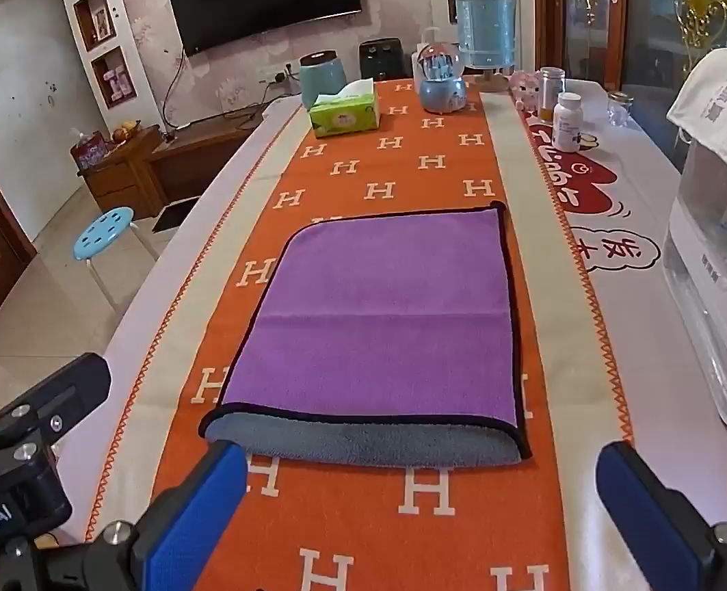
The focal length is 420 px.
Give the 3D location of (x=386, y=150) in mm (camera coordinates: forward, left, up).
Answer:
(727, -36, 264)

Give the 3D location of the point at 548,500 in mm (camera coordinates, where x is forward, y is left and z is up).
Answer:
(274, -140, -160)

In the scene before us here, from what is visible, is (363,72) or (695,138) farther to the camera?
(363,72)

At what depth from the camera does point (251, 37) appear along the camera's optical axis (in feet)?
6.850

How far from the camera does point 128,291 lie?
1.942 meters

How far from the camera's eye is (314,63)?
0.869 meters

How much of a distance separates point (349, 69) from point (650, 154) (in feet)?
6.558

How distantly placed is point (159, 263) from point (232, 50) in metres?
2.152

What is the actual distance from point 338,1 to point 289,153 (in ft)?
5.480

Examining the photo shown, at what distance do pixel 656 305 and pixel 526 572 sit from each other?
0.318 m

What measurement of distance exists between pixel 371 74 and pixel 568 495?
2213 mm

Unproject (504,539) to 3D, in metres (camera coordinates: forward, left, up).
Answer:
(0.262, -0.101, -0.183)

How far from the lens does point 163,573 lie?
0.069 meters

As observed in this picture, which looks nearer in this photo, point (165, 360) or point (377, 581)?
point (377, 581)

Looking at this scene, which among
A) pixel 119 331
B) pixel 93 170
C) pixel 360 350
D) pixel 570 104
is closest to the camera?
pixel 360 350

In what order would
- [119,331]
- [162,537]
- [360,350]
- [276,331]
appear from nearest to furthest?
[162,537] < [360,350] < [276,331] < [119,331]

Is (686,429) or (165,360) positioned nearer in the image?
(686,429)

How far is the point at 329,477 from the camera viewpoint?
33.0 centimetres

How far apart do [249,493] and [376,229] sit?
14.21 inches

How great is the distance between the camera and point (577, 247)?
1.519 feet

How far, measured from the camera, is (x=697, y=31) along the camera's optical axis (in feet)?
1.418

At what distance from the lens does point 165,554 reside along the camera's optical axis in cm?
7.1

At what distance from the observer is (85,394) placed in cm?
11.9
